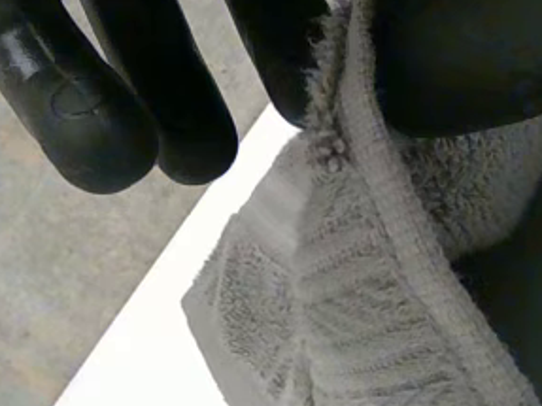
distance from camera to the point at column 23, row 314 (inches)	25.9
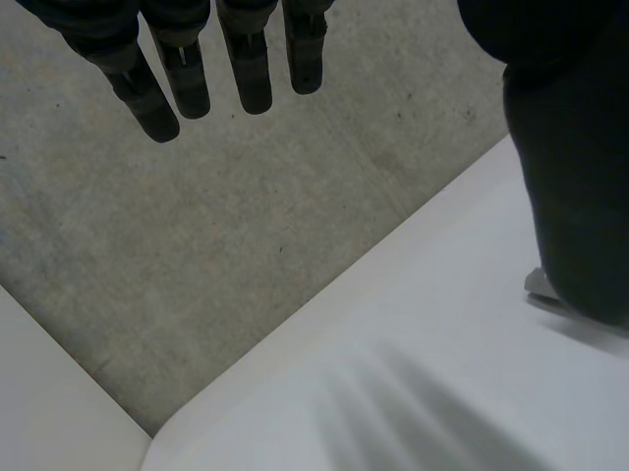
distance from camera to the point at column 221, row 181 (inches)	24.6
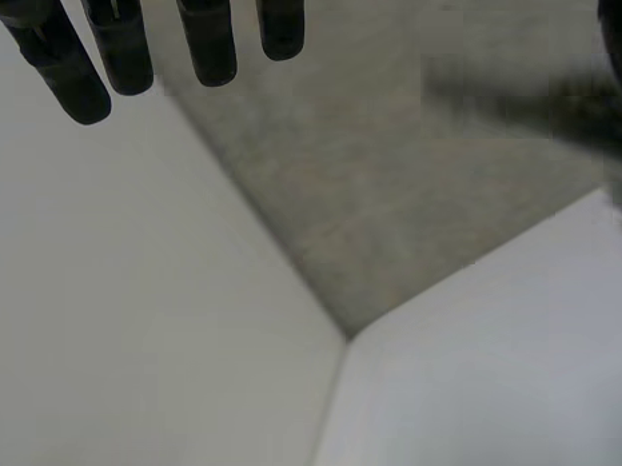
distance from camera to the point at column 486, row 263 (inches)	25.5
